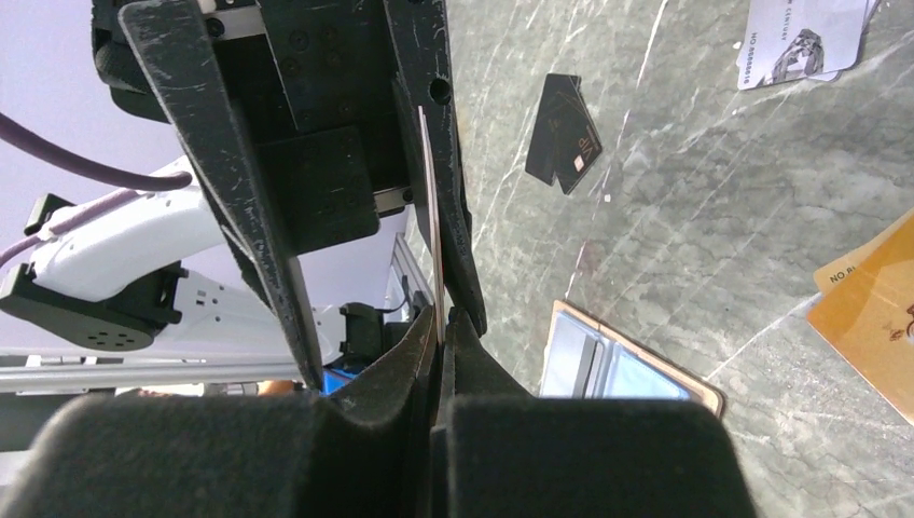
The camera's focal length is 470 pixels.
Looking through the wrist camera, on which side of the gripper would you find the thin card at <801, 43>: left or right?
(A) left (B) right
(B) right
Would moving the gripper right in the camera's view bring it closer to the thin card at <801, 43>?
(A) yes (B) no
(A) yes
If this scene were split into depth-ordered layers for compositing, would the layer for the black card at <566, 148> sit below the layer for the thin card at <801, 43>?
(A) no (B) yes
(B) yes
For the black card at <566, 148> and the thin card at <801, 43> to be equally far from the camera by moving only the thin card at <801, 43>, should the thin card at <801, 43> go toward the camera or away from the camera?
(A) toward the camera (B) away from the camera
(B) away from the camera
